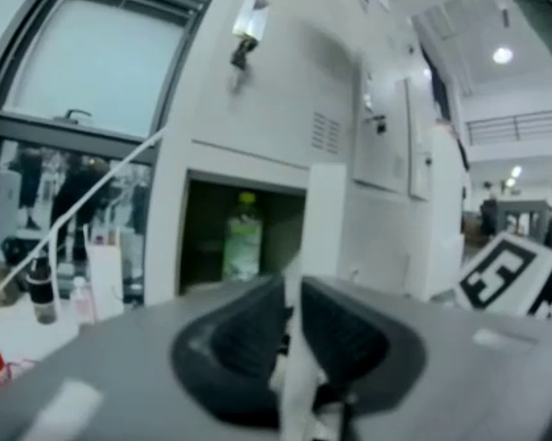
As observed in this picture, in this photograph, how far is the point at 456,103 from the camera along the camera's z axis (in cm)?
345.1

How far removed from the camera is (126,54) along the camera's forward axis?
0.625 meters

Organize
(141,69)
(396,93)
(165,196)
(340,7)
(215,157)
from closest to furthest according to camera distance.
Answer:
(165,196) → (215,157) → (340,7) → (396,93) → (141,69)

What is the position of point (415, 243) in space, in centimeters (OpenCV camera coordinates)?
(45.7, 9.4, 58.0)

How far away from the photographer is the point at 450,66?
3003mm

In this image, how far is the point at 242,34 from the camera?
20.1cm

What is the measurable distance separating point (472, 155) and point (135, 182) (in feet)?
23.536

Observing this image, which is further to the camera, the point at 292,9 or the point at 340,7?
the point at 340,7

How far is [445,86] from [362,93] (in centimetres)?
644.7

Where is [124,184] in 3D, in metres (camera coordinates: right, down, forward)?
(-0.627, -0.123, 0.716)

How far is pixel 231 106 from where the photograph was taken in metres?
0.219

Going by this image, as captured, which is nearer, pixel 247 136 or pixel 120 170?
pixel 247 136

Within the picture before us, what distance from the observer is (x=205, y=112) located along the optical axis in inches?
8.05

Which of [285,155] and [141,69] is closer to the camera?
[285,155]

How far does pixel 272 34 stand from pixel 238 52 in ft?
0.322

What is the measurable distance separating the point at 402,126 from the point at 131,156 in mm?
793

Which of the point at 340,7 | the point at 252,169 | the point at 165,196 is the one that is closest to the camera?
the point at 165,196

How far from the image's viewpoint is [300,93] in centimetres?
26.9

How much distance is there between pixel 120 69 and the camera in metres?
0.636

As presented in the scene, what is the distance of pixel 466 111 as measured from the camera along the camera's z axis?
3866 mm

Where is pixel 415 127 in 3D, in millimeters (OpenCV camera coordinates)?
(442, -279, 492)

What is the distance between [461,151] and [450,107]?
4.330 m

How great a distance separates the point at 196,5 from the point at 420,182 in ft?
4.396
